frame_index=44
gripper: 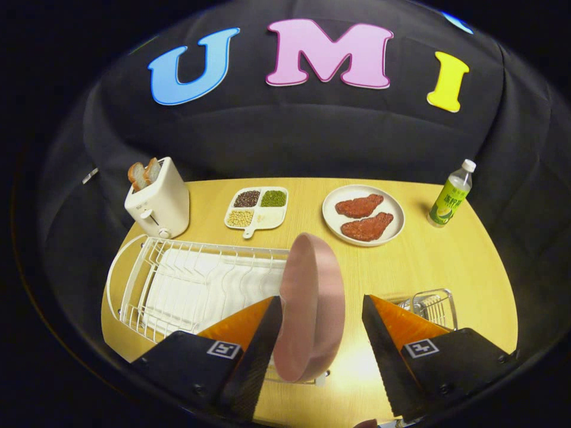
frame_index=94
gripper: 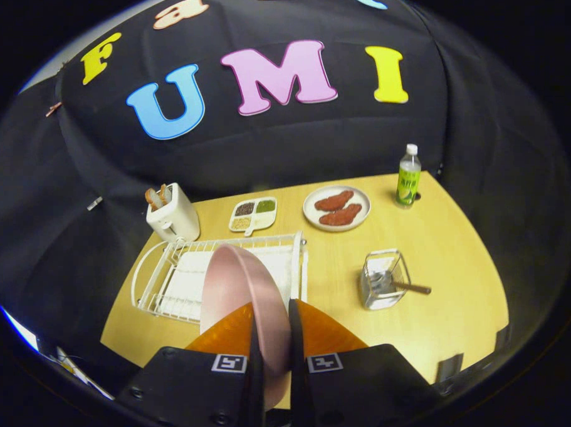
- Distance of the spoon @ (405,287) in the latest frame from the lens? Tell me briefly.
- Approximately 11.4 inches.
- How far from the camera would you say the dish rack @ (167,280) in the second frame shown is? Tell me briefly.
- 19.4 inches.
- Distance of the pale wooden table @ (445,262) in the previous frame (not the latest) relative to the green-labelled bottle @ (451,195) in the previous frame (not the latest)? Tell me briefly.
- Somewhere around 6.9 inches.
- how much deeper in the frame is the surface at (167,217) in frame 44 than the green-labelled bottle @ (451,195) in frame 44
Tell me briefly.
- Depth difference is 3.8 inches.
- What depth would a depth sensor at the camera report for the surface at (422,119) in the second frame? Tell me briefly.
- About 24.9 inches from the camera.
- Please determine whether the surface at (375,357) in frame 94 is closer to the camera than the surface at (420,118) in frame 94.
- Yes.
